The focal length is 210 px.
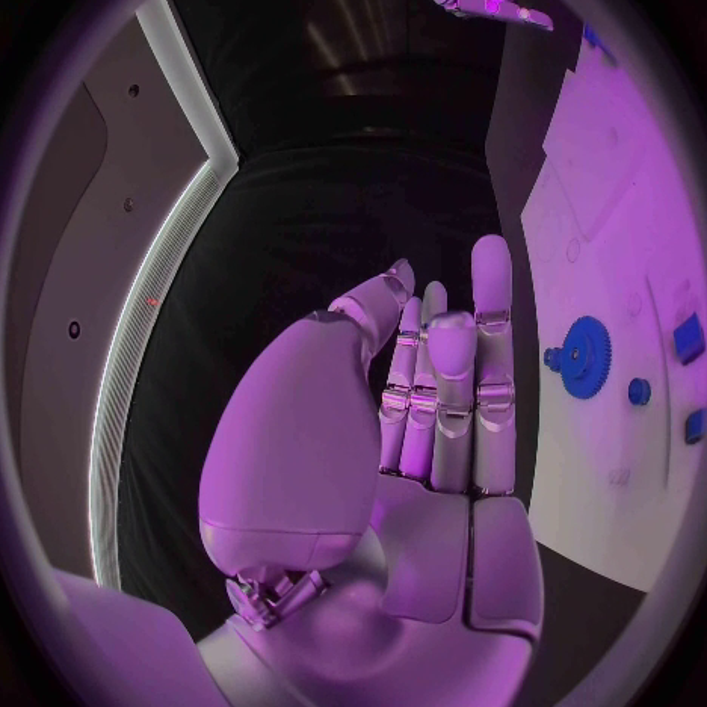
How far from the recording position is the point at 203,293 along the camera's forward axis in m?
0.915

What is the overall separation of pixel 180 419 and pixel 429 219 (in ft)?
4.222

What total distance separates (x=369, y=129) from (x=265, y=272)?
1.049 meters

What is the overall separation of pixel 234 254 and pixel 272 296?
0.421 m

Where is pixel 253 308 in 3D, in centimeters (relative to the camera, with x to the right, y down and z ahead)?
(-42.0, -14.9, 78.7)

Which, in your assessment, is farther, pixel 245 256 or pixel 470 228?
pixel 245 256

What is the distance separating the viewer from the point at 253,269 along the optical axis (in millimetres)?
862

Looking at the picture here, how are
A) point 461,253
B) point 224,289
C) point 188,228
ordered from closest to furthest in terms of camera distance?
point 461,253 → point 224,289 → point 188,228

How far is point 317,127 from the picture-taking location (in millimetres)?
1112

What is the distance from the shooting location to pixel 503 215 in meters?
0.318

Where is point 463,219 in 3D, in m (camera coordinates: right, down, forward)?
(0.449, -0.444, 0.700)

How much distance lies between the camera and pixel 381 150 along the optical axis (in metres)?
0.955

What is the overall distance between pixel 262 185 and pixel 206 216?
0.560m

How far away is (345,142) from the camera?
1050mm

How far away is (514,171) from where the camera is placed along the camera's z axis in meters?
0.258

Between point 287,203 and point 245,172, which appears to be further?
point 245,172

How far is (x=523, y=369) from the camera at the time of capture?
232mm

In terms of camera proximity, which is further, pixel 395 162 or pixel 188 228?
pixel 188 228

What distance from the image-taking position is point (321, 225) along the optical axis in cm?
84.2

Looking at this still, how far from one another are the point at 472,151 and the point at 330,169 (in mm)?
825

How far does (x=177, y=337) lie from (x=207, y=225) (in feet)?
2.453

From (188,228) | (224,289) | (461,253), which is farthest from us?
(188,228)

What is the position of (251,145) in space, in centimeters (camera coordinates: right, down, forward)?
(-89.7, -144.4, 129.6)
